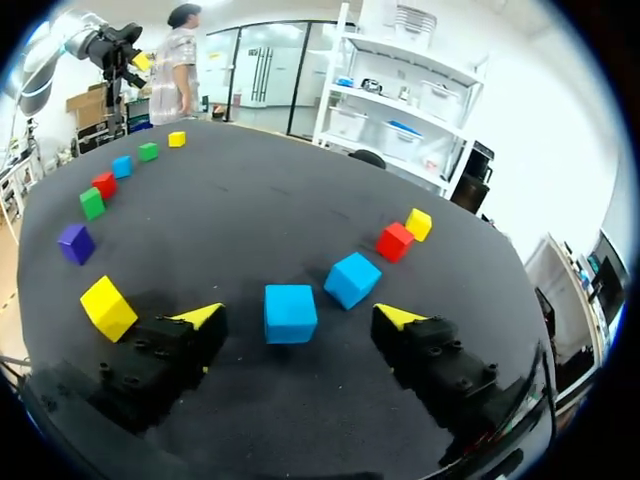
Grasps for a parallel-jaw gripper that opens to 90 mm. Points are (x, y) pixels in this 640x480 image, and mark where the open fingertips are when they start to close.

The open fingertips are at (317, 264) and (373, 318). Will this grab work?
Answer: Yes

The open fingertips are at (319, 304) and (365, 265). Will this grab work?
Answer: Yes

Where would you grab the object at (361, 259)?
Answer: [[325, 266], [372, 311]]

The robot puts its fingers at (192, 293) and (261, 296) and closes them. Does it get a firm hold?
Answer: No

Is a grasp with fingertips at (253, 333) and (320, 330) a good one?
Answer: Yes

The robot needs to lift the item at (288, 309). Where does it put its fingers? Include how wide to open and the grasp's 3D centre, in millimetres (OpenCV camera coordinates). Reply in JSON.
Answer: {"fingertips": [[247, 321], [322, 319]], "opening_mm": 53, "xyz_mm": [-14, 60, 136]}

